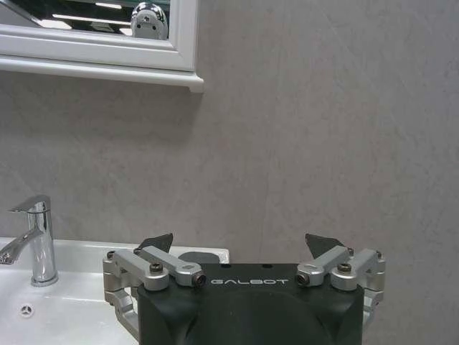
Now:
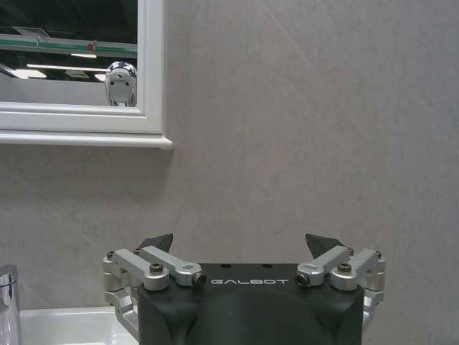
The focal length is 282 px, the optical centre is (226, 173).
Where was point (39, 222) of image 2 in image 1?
[69, 158]
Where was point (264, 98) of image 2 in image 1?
[302, 41]
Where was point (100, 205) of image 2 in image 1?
[128, 146]
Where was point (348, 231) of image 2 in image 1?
[376, 191]
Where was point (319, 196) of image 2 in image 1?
[350, 152]
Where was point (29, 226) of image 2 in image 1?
[60, 161]
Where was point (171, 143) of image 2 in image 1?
[202, 81]
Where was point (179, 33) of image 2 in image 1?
out of view
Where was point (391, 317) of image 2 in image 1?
[410, 280]
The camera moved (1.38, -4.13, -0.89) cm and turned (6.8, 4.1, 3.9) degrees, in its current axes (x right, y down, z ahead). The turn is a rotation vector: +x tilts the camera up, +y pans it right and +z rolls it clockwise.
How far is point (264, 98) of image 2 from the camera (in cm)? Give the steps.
Match in image 1: (302, 41)
Lens distortion: small
With the camera's turn undone = (302, 41) rotated by (-6.8, -4.1, -3.9) degrees = (270, 78)
Disparity in y = 78 - 98 = -20 px
Pixels from centre = 78 - 173 = -95 px
Depth = (focal length * move down - pixels from centre * move ahead) / disparity = (282 * (-4.13) - (-95) * (-0.89)) / (-20) = (-1164.66 - 84.55) / (-20) = -1249.21 / (-20) = 62.5 cm
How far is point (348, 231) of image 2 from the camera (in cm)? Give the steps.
Match in image 1: (376, 191)
Lens distortion: small
With the camera's turn undone = (376, 191) rotated by (-6.8, -4.1, -3.9) degrees = (355, 214)
Disparity in y = 214 - 231 = -17 px
Pixels from centre = 214 - 173 = 41 px
Depth = (focal length * move down - pixels from centre * move ahead) / disparity = (282 * (-4.13) - 41 * (-0.89)) / (-17) = (-1164.66 - (-36.49)) / (-17) = -1128.17 / (-17) = 66.4 cm
